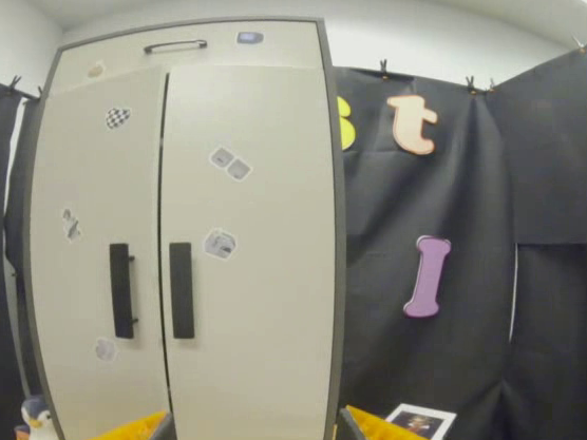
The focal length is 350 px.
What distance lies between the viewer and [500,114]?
1060 millimetres

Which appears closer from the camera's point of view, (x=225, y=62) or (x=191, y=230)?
(x=191, y=230)

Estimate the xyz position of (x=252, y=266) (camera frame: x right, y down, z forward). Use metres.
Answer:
(-0.056, 0.072, 0.460)

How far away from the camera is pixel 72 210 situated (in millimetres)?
442

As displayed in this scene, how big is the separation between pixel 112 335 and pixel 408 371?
932 mm

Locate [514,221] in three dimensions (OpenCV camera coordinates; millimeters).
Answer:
(782, -41, 1010)

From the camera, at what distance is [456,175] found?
1077 millimetres

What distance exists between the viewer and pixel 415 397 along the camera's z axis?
0.95 m

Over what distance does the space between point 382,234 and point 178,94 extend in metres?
0.80

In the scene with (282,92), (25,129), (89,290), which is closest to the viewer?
(89,290)

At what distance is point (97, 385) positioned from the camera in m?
0.41

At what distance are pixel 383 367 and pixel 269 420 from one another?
650 mm

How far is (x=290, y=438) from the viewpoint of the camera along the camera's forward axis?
44.4cm

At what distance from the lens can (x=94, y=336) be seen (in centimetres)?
41.8

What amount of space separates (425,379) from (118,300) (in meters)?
1.01

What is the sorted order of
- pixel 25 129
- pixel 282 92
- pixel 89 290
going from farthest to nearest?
pixel 25 129 > pixel 282 92 > pixel 89 290

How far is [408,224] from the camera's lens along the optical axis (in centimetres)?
106.1

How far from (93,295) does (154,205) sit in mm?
181

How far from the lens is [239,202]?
18.35 inches

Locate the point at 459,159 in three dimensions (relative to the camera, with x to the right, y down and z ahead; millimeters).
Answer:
(593, -268, 1090)

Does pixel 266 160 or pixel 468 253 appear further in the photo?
pixel 468 253

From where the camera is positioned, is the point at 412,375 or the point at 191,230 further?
the point at 412,375

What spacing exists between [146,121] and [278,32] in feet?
1.03
